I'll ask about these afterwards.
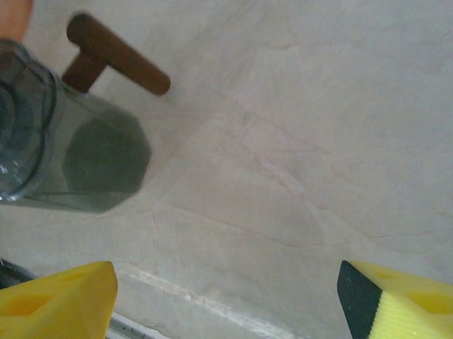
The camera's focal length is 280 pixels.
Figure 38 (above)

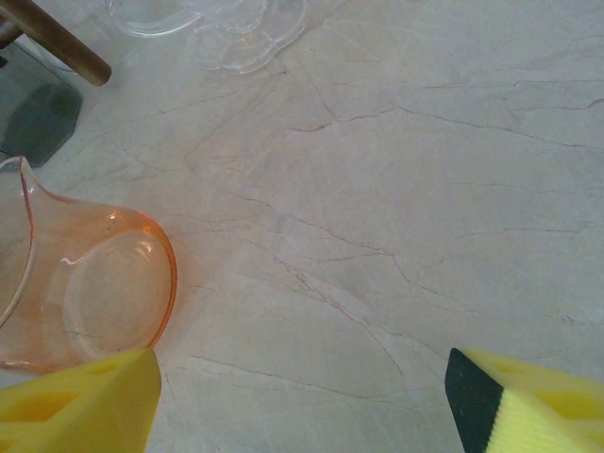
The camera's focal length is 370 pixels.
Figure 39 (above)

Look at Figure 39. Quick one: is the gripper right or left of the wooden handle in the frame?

Right.

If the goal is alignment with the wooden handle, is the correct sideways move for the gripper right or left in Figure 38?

Left.

